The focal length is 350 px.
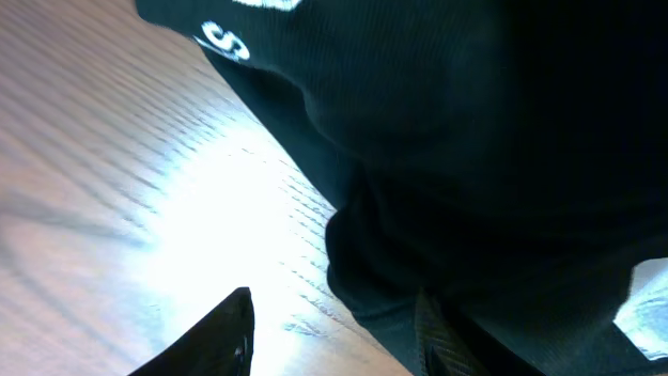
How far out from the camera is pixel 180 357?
6.1cm

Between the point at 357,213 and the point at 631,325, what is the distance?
0.406 ft

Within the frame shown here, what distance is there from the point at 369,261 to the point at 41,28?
0.168m

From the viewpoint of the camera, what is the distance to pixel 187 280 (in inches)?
6.69

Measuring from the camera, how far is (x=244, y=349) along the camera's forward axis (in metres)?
0.088

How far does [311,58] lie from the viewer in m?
0.079

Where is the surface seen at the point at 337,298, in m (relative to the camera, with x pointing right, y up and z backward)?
(0.001, -0.052, -0.164)

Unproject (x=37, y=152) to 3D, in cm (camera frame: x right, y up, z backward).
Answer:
(-13.8, 1.7, -15.9)

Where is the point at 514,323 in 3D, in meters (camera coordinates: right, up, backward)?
(0.069, -0.051, -0.131)

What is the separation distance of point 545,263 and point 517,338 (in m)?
0.032

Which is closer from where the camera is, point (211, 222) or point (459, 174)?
point (459, 174)

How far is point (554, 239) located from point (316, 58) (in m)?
0.101

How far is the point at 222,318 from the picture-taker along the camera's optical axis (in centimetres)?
7.5

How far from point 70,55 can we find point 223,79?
0.227 ft

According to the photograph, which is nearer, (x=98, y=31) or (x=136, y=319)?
(x=98, y=31)

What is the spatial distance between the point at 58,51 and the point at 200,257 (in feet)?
0.356

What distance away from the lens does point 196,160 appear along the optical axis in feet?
0.503

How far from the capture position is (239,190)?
156mm

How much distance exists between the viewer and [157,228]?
0.538 ft

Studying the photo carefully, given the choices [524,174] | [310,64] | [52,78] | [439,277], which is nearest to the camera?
[310,64]

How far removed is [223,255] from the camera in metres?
0.165

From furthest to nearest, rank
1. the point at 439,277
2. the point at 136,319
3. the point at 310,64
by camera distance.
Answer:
1. the point at 136,319
2. the point at 439,277
3. the point at 310,64

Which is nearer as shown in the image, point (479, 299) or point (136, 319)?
point (479, 299)
